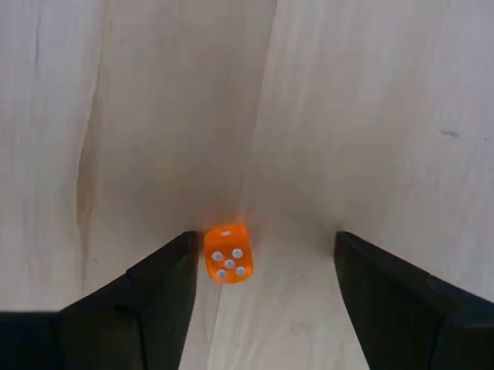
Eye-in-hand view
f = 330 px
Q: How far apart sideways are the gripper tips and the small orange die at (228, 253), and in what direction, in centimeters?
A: left 1.1
